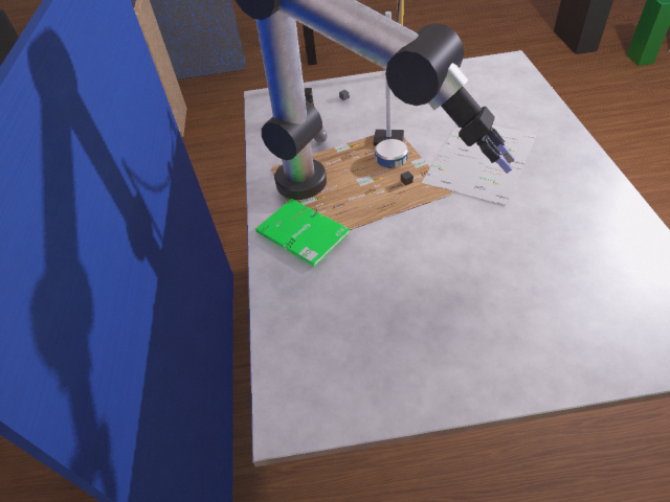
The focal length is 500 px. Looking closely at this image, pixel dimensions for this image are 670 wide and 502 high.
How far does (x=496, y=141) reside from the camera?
3.013 feet

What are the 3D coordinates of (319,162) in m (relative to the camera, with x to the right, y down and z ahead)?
(-0.039, -0.226, 1.280)

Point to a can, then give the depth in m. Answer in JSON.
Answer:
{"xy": [391, 153], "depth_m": 1.280}

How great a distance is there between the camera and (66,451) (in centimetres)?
73.1

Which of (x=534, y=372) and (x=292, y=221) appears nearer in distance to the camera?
(x=534, y=372)

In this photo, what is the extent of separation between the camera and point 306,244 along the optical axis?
3.694 feet

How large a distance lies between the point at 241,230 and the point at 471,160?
144.1 centimetres

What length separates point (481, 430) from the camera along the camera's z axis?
1722 millimetres

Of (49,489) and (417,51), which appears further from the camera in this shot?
(49,489)

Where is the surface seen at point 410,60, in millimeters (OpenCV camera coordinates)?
(125, -314, 824)

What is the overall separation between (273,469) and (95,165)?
1.179 m

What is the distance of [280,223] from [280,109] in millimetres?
260

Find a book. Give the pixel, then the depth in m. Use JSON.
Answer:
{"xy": [303, 231], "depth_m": 1.153}

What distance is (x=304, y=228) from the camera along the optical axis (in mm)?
1160

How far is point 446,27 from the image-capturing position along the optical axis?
2.831 feet

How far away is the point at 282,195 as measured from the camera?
125.3cm

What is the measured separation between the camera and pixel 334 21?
0.867 m

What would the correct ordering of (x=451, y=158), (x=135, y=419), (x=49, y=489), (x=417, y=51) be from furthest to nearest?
(x=49, y=489) > (x=451, y=158) > (x=135, y=419) > (x=417, y=51)

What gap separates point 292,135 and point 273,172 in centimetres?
24.0
